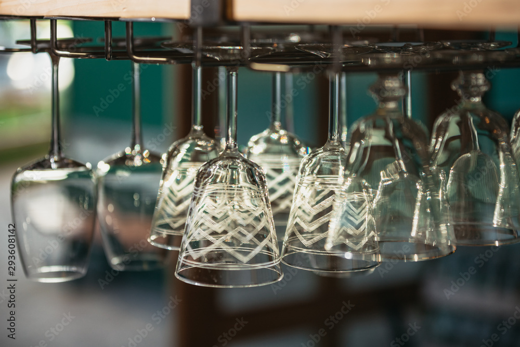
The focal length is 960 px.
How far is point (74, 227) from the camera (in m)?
0.869
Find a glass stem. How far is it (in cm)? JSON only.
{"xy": [55, 112], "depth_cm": 82.8}
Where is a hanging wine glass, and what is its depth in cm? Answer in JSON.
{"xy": [54, 209], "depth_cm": 85.9}
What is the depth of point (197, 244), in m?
0.760
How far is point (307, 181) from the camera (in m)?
0.779
